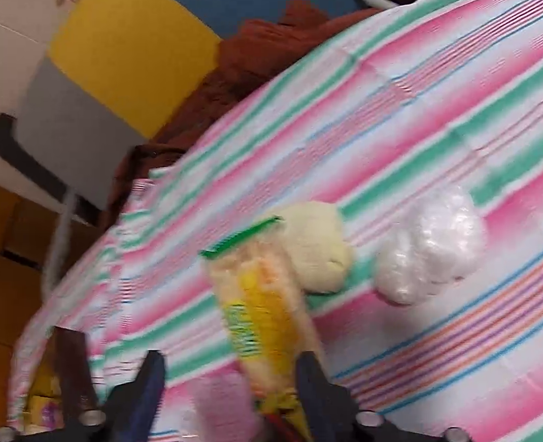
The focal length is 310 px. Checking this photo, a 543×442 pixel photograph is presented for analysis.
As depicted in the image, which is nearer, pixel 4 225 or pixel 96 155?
pixel 96 155

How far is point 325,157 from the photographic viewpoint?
241 millimetres

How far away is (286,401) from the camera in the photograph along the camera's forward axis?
0.140 m

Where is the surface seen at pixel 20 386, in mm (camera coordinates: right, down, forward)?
(-718, 449, 583)

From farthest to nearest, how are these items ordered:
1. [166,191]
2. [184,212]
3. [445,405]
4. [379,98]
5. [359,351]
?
[166,191], [184,212], [379,98], [359,351], [445,405]

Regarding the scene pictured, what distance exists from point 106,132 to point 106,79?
0.184m

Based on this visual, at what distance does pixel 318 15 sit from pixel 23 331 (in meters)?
1.455

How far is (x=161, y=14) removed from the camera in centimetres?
64.7

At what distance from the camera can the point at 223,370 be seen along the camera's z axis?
0.668ft

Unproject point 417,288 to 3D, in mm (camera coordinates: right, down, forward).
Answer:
(74, 30, 141)

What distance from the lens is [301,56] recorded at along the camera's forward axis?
31.5 centimetres

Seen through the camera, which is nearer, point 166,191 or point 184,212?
point 184,212

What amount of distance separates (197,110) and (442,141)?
0.645 m

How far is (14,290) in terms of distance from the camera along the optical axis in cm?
99.0

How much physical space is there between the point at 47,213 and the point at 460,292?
69.40 inches

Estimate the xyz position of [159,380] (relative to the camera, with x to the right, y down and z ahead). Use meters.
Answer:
(-0.038, 0.054, 0.092)

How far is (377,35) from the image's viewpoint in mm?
255

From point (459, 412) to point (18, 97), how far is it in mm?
1484

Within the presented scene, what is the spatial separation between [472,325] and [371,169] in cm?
12.2

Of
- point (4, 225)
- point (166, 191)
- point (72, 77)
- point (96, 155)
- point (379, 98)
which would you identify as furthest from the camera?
point (4, 225)

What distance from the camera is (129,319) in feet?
0.977

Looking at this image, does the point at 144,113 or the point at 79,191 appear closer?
the point at 144,113

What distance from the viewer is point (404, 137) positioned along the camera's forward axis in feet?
0.671
